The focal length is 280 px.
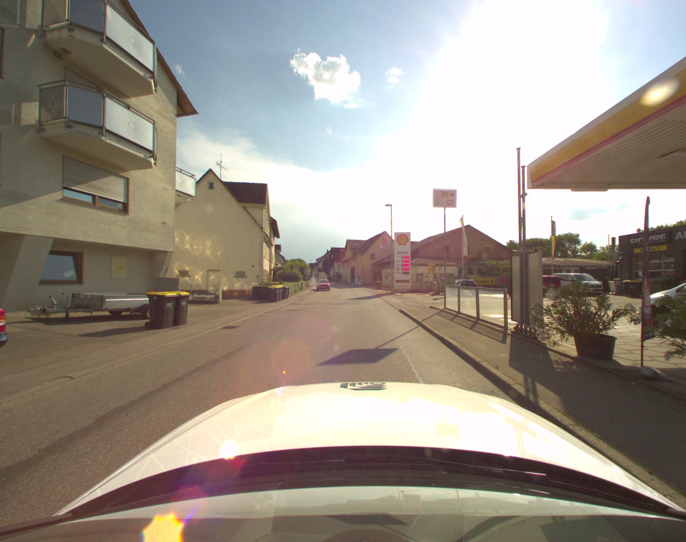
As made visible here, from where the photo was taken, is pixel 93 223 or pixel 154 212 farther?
pixel 154 212

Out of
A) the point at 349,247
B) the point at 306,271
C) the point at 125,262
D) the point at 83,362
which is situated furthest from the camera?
the point at 349,247

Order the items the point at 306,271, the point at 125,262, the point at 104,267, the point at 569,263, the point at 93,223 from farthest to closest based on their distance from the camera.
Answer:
the point at 569,263 > the point at 306,271 > the point at 125,262 > the point at 104,267 > the point at 93,223

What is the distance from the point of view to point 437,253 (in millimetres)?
45173

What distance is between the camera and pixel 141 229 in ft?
38.1

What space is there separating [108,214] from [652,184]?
64.0ft

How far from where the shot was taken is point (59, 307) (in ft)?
32.6

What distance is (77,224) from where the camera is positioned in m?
9.60

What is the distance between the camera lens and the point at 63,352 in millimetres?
6007

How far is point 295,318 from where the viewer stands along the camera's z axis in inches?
442

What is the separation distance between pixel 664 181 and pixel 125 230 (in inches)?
773

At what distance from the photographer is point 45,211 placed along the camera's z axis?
8.82 metres

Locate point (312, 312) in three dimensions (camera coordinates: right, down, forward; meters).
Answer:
(-1.40, 1.97, 13.52)

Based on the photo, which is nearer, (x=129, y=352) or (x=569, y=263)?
(x=129, y=352)

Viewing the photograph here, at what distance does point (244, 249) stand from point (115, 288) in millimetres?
12539

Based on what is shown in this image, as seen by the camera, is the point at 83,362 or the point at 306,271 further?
the point at 306,271

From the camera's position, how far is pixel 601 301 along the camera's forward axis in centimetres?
413

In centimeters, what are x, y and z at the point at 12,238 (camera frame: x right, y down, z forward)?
(-942, -91, 865)

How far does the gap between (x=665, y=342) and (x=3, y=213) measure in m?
13.6

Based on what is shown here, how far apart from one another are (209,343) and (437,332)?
572 cm

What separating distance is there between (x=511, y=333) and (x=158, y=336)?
8937 millimetres

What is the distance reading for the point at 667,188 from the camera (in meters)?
9.46

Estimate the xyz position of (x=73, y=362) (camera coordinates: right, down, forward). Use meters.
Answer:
(-4.92, 1.65, 5.42)
